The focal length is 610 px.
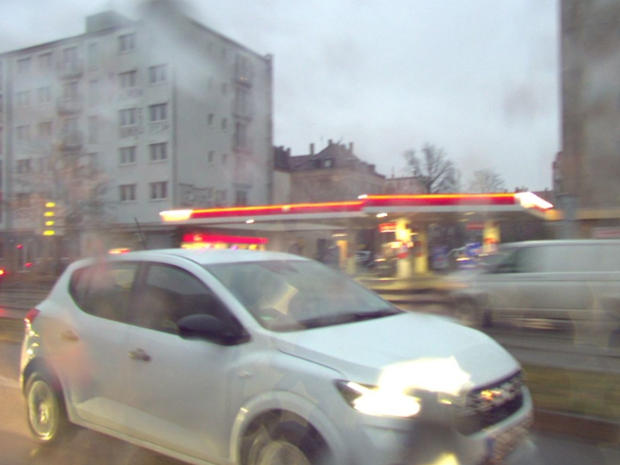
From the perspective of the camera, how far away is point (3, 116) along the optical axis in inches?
2089

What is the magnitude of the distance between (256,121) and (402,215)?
2251cm

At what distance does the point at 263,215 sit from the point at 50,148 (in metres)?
22.2

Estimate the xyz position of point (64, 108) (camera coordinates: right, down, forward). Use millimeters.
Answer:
(-19559, -9626, 49492)

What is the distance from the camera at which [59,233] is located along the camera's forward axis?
39.0m

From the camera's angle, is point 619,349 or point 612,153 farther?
point 612,153

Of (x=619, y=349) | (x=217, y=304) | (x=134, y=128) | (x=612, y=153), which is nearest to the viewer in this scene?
(x=217, y=304)

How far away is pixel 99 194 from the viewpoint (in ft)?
156

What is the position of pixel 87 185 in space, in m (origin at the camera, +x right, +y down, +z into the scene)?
(-17.31, -3.51, 48.07)

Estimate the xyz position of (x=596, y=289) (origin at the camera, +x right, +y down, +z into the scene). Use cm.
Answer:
(591, 113, 1250)

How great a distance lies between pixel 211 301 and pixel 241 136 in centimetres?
4697

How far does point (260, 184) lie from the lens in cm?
5343

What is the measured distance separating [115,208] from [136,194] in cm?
220

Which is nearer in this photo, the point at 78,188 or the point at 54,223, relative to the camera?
the point at 54,223

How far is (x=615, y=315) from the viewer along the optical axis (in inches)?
487

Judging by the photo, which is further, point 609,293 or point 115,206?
point 115,206

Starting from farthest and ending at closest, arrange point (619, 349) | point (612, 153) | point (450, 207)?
point (612, 153) → point (450, 207) → point (619, 349)

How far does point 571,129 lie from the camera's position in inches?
1537

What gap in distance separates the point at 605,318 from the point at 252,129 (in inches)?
1689

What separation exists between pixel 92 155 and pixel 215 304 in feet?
119

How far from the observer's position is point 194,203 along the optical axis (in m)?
45.4

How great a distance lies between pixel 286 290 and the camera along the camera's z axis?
486 cm

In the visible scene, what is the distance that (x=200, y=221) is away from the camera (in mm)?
40727
